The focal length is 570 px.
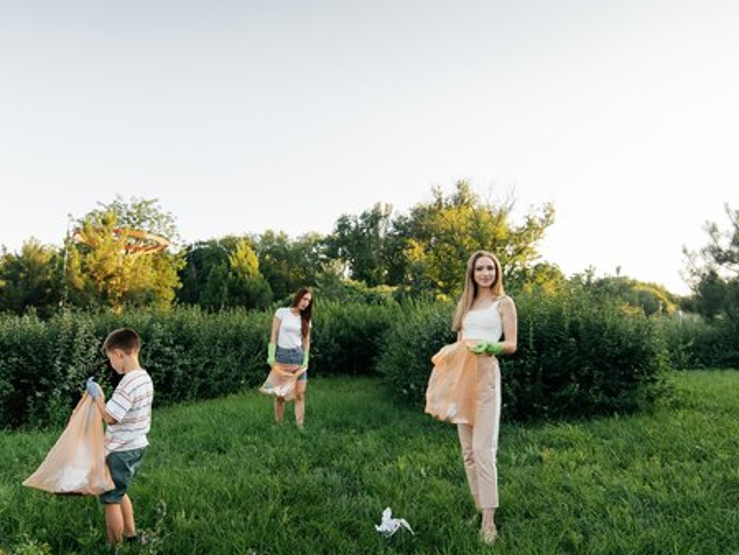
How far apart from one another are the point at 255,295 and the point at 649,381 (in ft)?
147

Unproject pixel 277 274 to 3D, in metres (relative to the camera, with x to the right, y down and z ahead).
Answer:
(-9.67, -0.32, 59.39)

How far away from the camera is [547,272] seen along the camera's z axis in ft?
96.7

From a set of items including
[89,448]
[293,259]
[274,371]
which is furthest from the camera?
[293,259]

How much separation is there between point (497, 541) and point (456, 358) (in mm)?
1325

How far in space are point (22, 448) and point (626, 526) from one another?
633cm

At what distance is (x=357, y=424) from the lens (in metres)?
7.80

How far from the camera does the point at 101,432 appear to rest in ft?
11.6

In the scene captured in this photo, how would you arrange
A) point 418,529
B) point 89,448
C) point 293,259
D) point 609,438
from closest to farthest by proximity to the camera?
point 89,448 → point 418,529 → point 609,438 → point 293,259

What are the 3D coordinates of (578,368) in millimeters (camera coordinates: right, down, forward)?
(2933, 1282, 8352)

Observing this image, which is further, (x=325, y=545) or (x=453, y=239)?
(x=453, y=239)

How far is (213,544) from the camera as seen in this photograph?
367 cm

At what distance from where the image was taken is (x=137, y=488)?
467 centimetres

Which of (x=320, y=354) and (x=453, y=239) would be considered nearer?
(x=320, y=354)

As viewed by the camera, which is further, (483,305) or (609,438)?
(609,438)

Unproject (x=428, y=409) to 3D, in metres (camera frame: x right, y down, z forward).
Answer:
(0.47, 1.06, 4.64)

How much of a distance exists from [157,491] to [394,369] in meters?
6.14

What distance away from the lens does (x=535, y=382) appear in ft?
26.7

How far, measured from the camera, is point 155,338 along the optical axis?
10.6 metres

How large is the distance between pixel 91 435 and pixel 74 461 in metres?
0.18

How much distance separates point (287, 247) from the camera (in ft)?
208

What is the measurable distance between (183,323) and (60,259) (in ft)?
54.7

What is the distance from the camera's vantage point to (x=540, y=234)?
2922 cm
